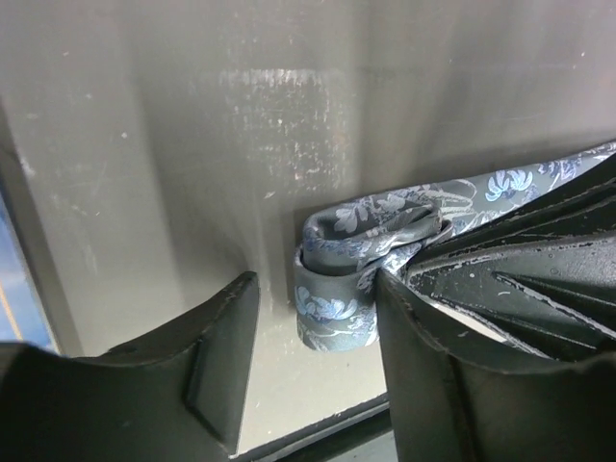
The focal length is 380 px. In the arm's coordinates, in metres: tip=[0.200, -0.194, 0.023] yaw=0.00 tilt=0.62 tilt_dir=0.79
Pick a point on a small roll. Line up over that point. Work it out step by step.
Small roll: at (337, 289)
Going straight down, the gripper lands at: (315, 279)
Gap right in the picture ≈ 0.002 m
Gap up in the picture ≈ 0.002 m
Picture right, in the arm's axes = (cos(yaw), sin(yaw)) = (cos(0.00), sin(0.00)) = (1.000, 0.000)
Picture up, in the arm's axes = (-sin(yaw), cos(yaw)) = (0.000, 1.000)
Move = gap right · picture right + gap up · picture up = 0.002 · (1.000, 0.000) + 0.002 · (0.000, 1.000) = (0.002, 0.002) m
Goal = tip + move = (0.200, -0.194) + (0.002, 0.002) = (0.202, -0.192) m
Length of the move = √(0.002² + 0.002²) = 0.003 m
Lined up before moving (within 0.02 m)? 0.003 < 0.02, so yes
